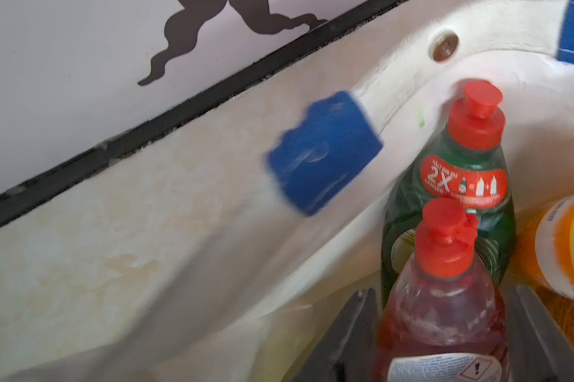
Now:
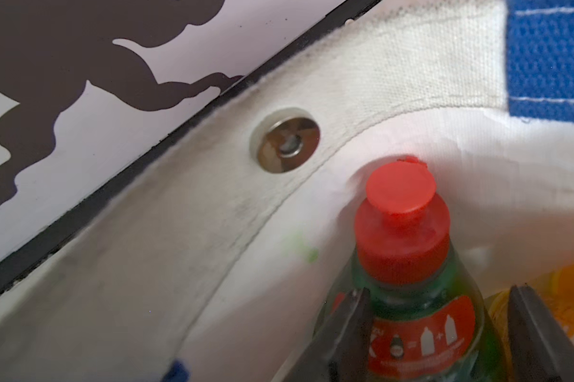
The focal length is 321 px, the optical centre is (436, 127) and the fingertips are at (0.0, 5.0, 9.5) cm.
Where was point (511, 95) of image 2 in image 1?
[560, 47]
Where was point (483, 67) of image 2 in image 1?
[548, 29]
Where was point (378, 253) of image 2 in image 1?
[464, 126]
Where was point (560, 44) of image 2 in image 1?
out of view
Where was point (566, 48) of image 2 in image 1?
out of view
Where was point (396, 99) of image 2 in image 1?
[494, 40]
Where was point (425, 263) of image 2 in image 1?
[487, 140]
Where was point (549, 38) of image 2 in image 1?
out of view
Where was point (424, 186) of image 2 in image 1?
[496, 96]
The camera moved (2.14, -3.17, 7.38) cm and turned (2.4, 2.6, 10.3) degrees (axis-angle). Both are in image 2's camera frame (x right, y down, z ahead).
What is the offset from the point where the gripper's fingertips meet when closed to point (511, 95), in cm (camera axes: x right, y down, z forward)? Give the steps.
Same point in image 1: (560, 47)
Lens distortion: small, but non-square pixels can throw off triangulation
Estimated depth ≈ 9.1 cm
Right of the camera = (x − centre x) × depth ÷ focal length = (511 − 436) × 9.1 ÷ 321 = 2.1 cm
Down from the camera = (y − centre y) × depth ÷ focal length = (95 − 127) × 9.1 ÷ 321 = -0.9 cm
From the fingertips = (right, down, depth) − fingertips = (2.1, -0.9, 9.1) − (0.0, 5.0, 9.5) = (2.1, -5.9, -0.4) cm
Is that point where the fingertips would close? no
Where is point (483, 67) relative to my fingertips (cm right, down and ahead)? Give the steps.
Same point in image 1: (548, 29)
Lens distortion: small, but non-square pixels can throw off triangulation
Estimated depth ≈ 8.7 cm
Right of the camera = (x − centre x) × depth ÷ focal length = (483 − 436) × 8.7 ÷ 321 = 1.3 cm
Down from the camera = (y − centre y) × depth ÷ focal length = (67 − 127) × 8.7 ÷ 321 = -1.6 cm
From the fingertips = (right, down, depth) − fingertips = (1.3, -1.6, 8.7) − (0.0, 5.0, 9.5) = (1.3, -6.6, -0.8) cm
Is that point where the fingertips would close? no
